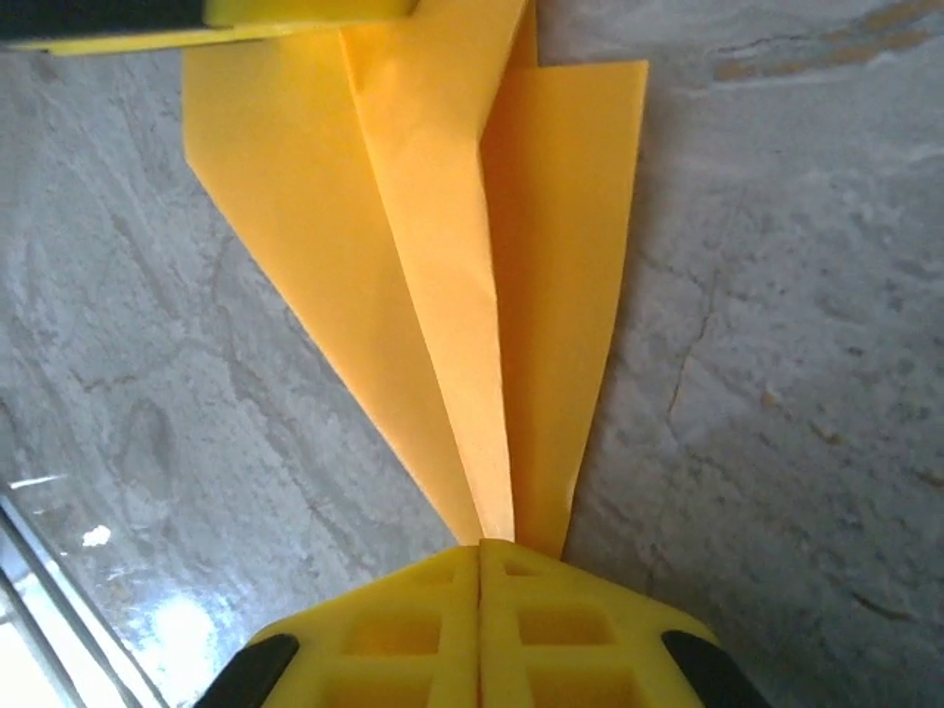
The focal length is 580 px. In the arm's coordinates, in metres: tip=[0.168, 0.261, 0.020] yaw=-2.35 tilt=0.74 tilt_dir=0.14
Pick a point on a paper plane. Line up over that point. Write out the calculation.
Paper plane: pixel (459, 266)
Going straight down, the gripper lands at: (502, 560)
Gap right in the image ≈ 0.000 m
Gap up in the image ≈ 0.049 m
Image right, in the arm's axes = (cos(yaw), sin(yaw)) = (cos(-2.35), sin(-2.35)) = (-0.703, -0.711)
Image up, in the arm's axes = (-sin(yaw), cos(yaw)) = (0.711, -0.703)
Move = gap right · image right + gap up · image up = 0.000 · (-0.703, -0.711) + 0.049 · (0.711, -0.703) = (0.035, -0.034) m
New position = tip + move = (0.168, 0.261) + (0.035, -0.034) = (0.203, 0.227) m
Distance to move = √(0.035² + (-0.034)²) = 0.049 m
Already lined up (within 0.02 m)? 0.049 ≥ 0.02, so no
